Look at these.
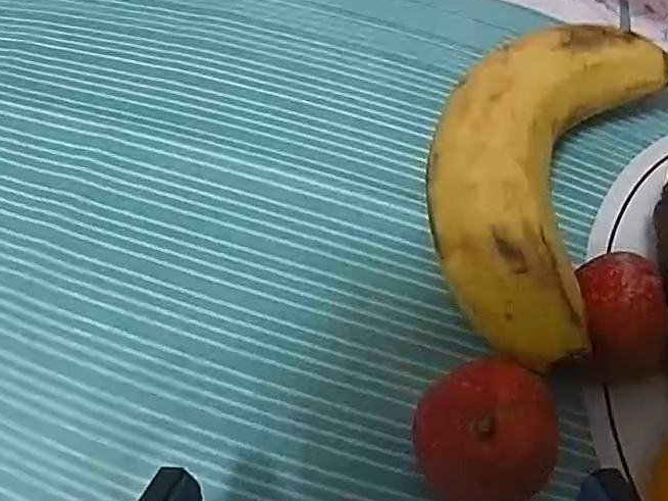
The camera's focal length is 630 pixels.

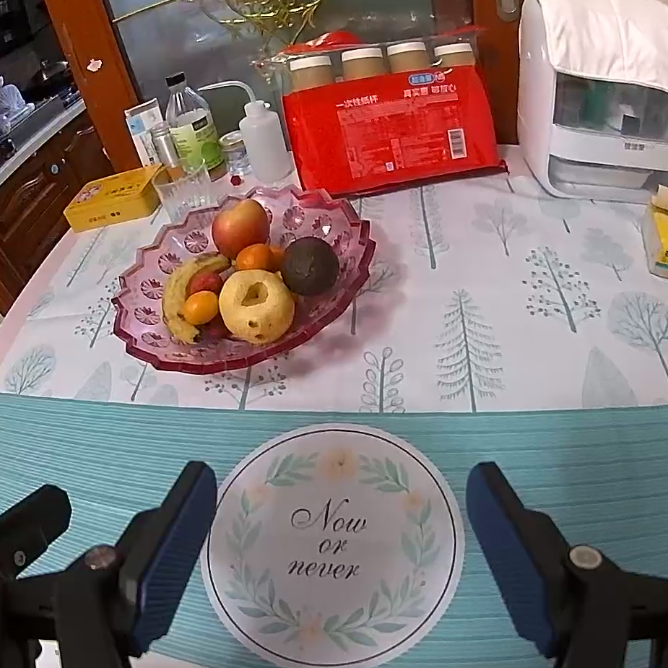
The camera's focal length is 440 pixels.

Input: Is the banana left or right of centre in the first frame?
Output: right
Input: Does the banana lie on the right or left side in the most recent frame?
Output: left
